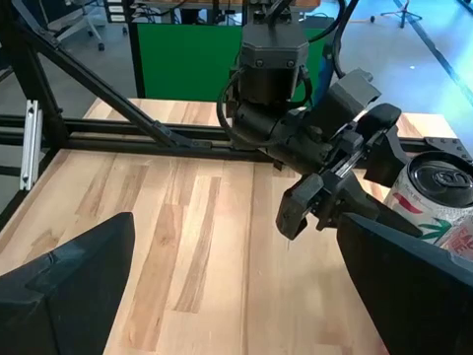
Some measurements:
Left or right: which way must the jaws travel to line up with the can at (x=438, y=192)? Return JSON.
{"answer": "right"}
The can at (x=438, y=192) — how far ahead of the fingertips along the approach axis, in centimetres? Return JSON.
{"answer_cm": 12.1}
